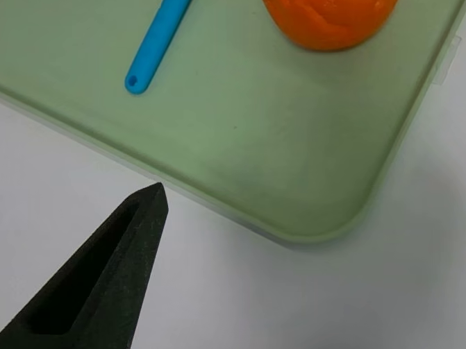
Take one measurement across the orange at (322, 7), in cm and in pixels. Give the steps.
Real size ≈ 6.1 cm
Opposite edges: (266, 7), (393, 7)
Size in pixels = 393 − 266 = 127 px
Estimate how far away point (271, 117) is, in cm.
24.9
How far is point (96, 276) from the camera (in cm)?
9.0
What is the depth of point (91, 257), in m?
0.091
